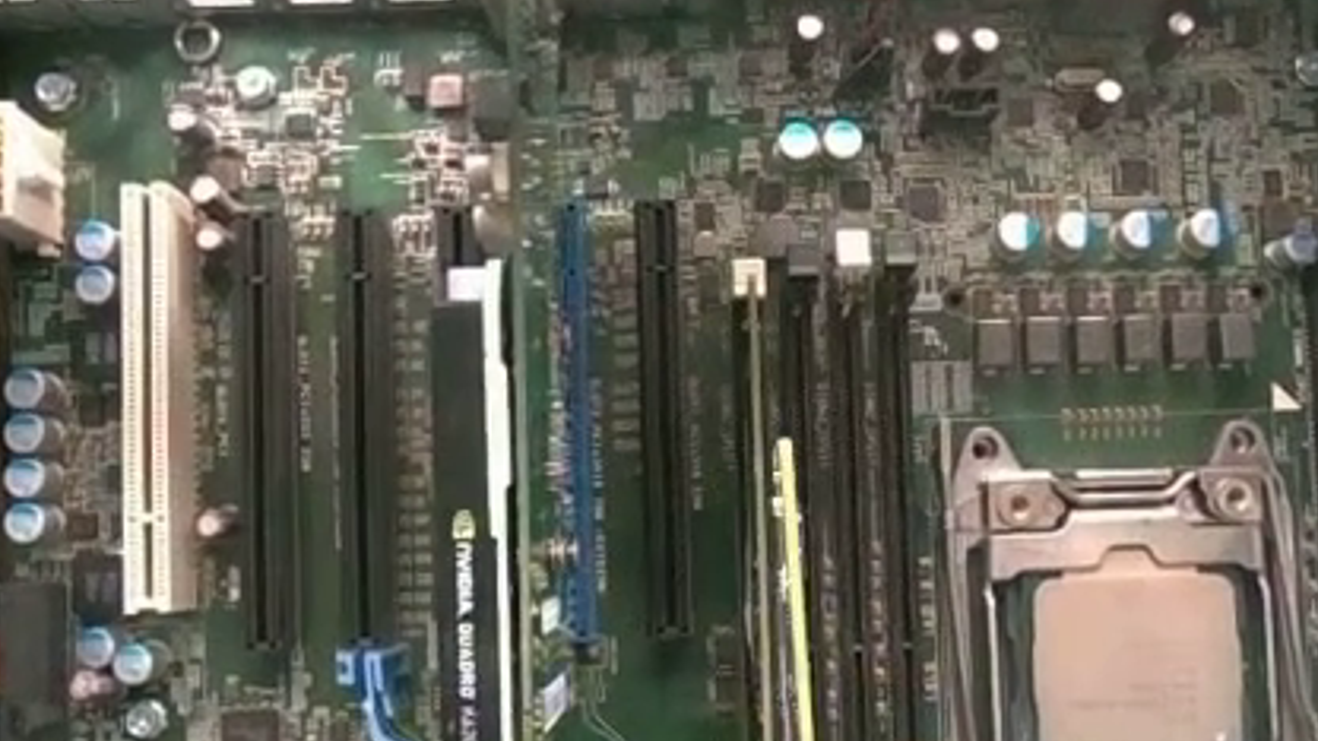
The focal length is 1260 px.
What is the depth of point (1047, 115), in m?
0.27
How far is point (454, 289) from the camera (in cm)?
20.3
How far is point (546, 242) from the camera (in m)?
0.22
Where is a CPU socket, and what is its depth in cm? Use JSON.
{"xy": [1132, 714], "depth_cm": 25.8}
